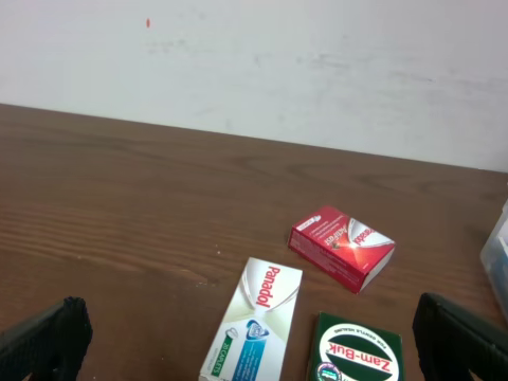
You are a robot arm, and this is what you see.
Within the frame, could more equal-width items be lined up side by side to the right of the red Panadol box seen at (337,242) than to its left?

no

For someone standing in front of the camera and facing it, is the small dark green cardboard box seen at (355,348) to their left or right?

left

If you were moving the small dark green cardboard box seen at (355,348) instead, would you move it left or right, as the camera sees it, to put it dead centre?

left

